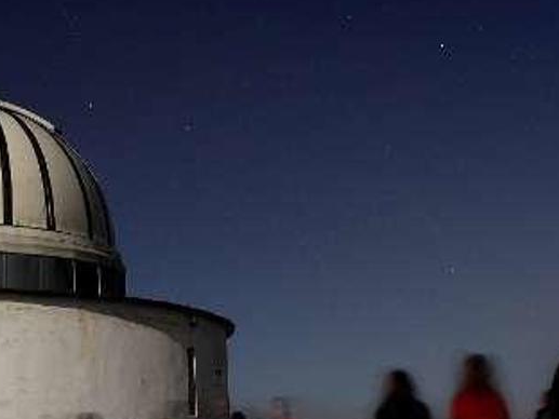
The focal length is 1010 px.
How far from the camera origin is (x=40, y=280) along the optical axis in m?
16.8

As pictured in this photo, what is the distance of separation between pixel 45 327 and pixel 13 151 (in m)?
4.19

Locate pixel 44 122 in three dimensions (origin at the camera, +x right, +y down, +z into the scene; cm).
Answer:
(-455, -169, 1946)

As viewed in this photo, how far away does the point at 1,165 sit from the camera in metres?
17.3

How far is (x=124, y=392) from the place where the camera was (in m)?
15.2

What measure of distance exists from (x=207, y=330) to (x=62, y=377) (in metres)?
3.31

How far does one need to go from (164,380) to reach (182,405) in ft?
1.81

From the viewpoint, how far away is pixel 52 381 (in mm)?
14575

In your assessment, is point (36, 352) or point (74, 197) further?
point (74, 197)

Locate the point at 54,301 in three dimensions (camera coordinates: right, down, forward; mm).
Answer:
(-3365, 1382, 14955)

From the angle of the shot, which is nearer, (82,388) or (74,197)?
(82,388)

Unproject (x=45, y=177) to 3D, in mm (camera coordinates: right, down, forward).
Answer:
(-4128, -564, 17702)

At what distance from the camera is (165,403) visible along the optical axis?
15823mm

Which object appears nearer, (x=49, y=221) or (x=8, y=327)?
(x=8, y=327)

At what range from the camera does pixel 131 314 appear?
1568 centimetres

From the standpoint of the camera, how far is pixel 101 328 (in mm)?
15223

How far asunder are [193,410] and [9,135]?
5926 millimetres

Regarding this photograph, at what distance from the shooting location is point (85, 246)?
58.4 feet

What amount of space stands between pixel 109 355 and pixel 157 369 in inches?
38.1

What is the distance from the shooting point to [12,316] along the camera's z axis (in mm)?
14634

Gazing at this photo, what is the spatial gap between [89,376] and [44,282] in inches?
102
